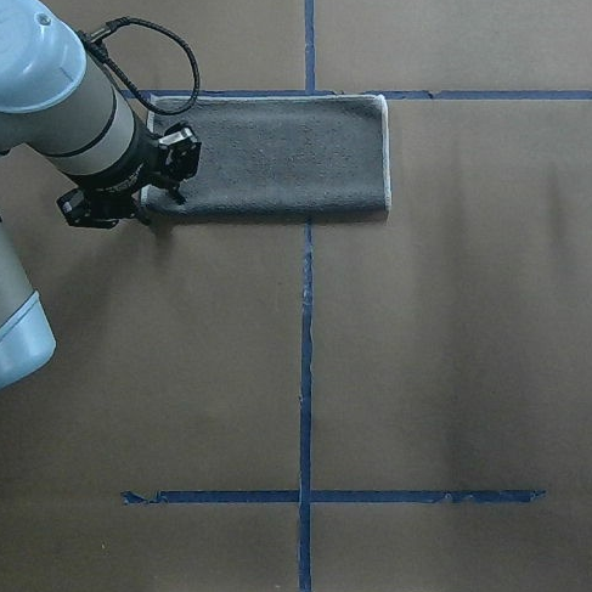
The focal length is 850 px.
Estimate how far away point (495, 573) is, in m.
0.735
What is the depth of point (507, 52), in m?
0.920
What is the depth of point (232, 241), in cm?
84.3
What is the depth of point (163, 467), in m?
0.762
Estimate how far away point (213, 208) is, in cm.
84.1
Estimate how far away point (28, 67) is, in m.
0.520
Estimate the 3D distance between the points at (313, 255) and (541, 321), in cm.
22.9
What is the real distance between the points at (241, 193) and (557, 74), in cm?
35.8
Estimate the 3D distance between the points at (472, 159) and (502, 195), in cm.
4.9
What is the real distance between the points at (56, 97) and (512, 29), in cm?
54.7
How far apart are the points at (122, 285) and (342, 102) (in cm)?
28.9
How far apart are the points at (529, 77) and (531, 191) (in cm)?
13.0
